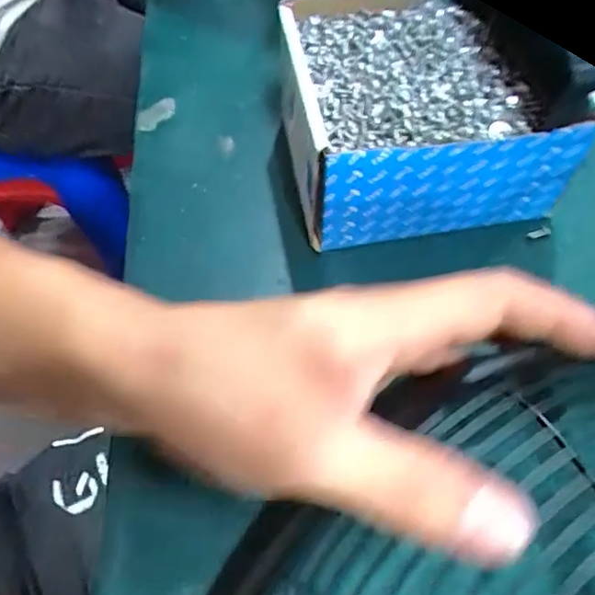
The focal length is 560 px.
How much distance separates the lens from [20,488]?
391mm

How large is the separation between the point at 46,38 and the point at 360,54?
0.375 meters

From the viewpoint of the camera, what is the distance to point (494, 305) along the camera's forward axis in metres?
0.181

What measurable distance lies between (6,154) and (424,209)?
53.2 centimetres

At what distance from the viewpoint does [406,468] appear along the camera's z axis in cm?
14.8

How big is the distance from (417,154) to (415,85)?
5.4 centimetres

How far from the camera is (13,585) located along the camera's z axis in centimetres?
34.3

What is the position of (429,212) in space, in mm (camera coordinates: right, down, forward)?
(65, -42, 276)

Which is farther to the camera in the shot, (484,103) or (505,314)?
(484,103)

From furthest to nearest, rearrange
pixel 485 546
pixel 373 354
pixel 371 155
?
pixel 371 155
pixel 373 354
pixel 485 546

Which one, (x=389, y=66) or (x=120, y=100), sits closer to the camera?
(x=389, y=66)

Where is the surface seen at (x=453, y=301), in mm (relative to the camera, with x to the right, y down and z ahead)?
(50, 1, 177)

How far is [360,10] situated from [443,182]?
10.5 cm

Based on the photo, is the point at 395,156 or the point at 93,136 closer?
the point at 395,156

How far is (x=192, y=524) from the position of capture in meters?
0.229

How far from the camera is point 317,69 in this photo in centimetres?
26.5

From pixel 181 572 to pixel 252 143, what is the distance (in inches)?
8.82

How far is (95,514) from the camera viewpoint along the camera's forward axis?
0.373 meters

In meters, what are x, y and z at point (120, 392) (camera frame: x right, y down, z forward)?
(-0.055, 0.029, 0.175)

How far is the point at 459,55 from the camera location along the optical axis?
0.908ft

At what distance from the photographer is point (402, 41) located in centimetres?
27.5

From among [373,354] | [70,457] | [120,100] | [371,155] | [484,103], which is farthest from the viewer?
[120,100]

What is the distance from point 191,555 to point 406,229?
181mm
